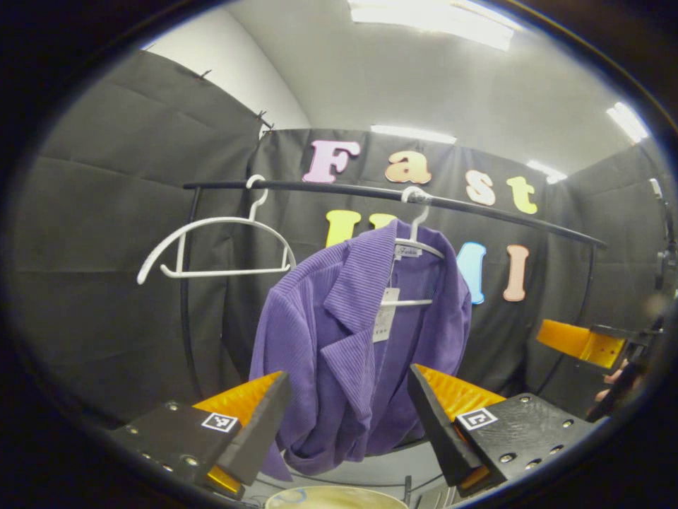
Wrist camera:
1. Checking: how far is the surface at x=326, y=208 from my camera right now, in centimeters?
112.3 centimeters
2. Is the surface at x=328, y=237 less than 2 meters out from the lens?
yes
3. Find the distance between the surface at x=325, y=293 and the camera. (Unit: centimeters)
22.9 centimeters
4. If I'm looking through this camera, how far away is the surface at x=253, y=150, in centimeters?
115.2 centimeters
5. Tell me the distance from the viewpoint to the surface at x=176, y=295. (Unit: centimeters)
79.2 centimeters
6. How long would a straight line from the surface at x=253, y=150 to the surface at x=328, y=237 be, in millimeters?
771 millimeters
